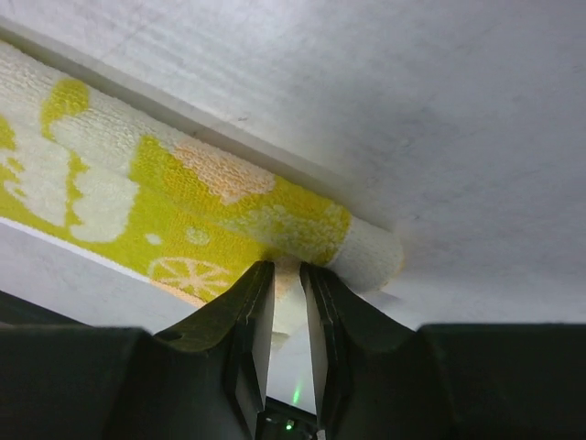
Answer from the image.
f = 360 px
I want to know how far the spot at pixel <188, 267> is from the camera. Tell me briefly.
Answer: Relative to the camera, the spot at pixel <188, 267> sits at a depth of 166 mm.
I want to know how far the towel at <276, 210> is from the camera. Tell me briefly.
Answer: Relative to the camera, the towel at <276, 210> sits at a depth of 117 mm.
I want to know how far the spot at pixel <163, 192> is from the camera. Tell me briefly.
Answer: Relative to the camera, the spot at pixel <163, 192> sits at a depth of 126 mm.
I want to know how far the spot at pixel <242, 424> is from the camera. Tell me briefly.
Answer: Relative to the camera, the spot at pixel <242, 424> sits at a depth of 77 mm.
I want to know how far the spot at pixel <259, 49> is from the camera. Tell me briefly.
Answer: Relative to the camera, the spot at pixel <259, 49> sits at a depth of 85 mm.
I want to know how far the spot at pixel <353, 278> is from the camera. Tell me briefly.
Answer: Relative to the camera, the spot at pixel <353, 278> sits at a depth of 131 mm.
